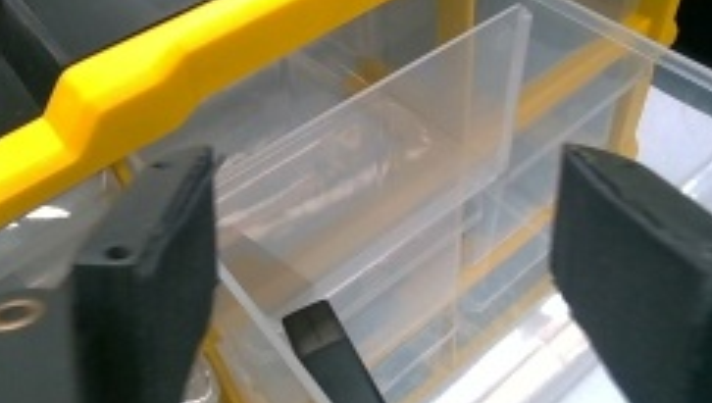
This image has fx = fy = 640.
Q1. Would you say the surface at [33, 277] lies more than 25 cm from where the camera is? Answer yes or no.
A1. no

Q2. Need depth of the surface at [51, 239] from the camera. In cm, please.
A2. It's about 13.9 cm away.

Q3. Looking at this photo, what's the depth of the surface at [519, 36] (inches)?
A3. 7.5 in.

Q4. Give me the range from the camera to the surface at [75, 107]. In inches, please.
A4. Its depth is about 5.1 in.

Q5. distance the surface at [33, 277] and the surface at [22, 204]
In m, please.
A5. Close to 0.019 m.

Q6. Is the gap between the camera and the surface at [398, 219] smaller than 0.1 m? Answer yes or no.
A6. no

